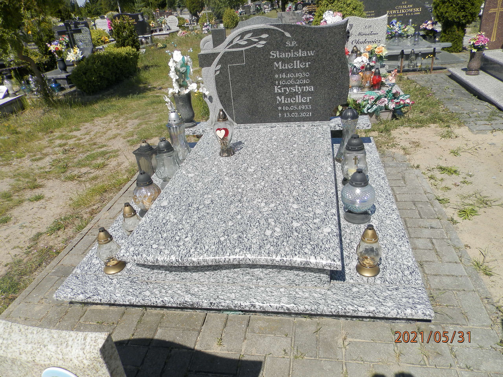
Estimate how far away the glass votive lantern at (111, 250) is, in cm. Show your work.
Endpoints: (100, 227), (116, 273)
Real size ≈ 24.5 cm
Size in the image = √((116 − 100)² + (273 − 227)²) = 49 px
Focal length ≈ 360 px
Distance from the camera = focal length × real size / size in the image = 360 × 24.5 / 49 = 180.0 cm
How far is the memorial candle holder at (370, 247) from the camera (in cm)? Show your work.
Endpoints: (369, 224), (368, 276)
Real size ≈ 24.0 cm
Size in the image = √((369 − 368)² + (276 − 224)²) = 52 px
Distance from the camera = focal length × real size / size in the image = 360 × 24.0 / 52 = 166.2 cm
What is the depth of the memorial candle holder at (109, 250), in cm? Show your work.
Endpoints: (101, 227), (116, 273)
Real size ≈ 24.6 cm
Size in the image = √((116 − 101)² + (273 − 227)²) = 48 px
Distance from the camera = focal length × real size / size in the image = 360 × 24.6 / 48 = 184.5 cm
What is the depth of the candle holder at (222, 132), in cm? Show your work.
Endpoints: (222, 108), (223, 157)
Real size ≈ 33.0 cm
Size in the image = √((223 − 222)² + (157 − 108)²) = 49 px
Distance from the camera = focal length × real size / size in the image = 360 × 33.0 / 49 = 242.4 cm
